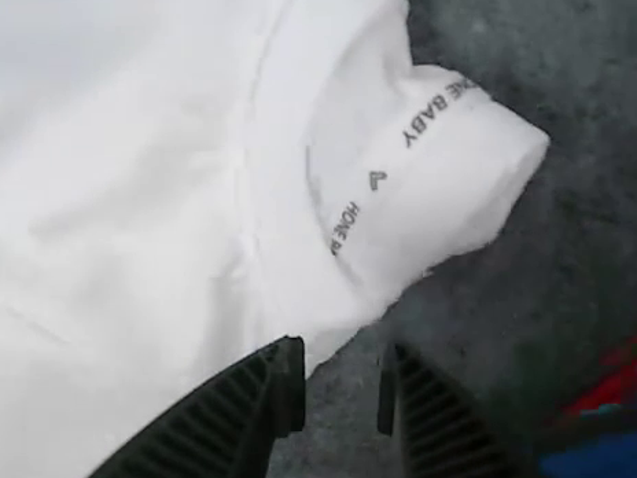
The camera is separated from the surface at column 442, row 243 by 15 centimeters.
Measured from the camera, the surface at column 228, row 151 is 17 centimeters away.
The vector from the surface at column 269, row 234 to the surface at column 422, row 135 has a length of 6 centimeters.
The surface at column 157, row 136 sits 17 centimeters from the camera.
The surface at column 269, row 234 appears at a camera distance of 18 centimeters.
The straight-line distance between the surface at column 442, row 243 and the surface at column 228, row 151 is 7 centimeters.
